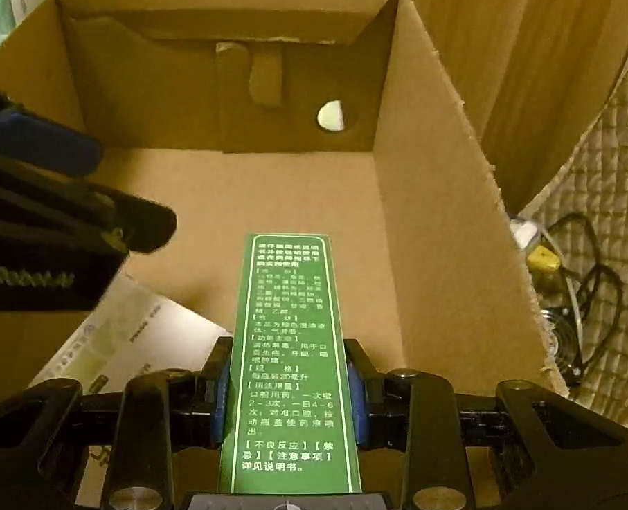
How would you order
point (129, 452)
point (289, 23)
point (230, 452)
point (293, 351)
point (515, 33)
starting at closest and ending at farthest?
1. point (129, 452)
2. point (230, 452)
3. point (293, 351)
4. point (289, 23)
5. point (515, 33)

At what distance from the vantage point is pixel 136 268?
283mm

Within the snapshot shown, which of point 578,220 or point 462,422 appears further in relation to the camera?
point 578,220

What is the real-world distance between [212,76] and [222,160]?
6.3cm

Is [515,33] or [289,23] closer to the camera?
[289,23]

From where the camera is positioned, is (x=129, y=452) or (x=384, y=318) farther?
(x=384, y=318)

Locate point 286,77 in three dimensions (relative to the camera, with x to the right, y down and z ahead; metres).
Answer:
(-0.016, -0.108, 0.303)

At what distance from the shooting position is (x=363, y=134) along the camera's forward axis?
1.127 feet

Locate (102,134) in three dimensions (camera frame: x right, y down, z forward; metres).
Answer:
(-0.147, -0.083, 0.334)

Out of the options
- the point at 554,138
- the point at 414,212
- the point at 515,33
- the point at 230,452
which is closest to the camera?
the point at 230,452

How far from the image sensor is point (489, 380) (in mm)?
152

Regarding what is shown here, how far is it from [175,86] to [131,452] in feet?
0.92

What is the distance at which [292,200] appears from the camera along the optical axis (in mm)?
325

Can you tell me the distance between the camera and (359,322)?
10.81 inches

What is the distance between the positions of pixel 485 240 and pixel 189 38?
0.21 m

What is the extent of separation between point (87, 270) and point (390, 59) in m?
0.24

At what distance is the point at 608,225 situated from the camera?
0.59 metres

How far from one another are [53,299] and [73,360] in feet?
0.43

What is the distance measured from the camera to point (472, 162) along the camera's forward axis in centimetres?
17.1

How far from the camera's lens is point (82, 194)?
0.400 feet

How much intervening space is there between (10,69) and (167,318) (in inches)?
5.88

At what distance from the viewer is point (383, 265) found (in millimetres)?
299

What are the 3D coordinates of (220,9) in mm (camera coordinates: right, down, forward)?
(-51, -137, 263)
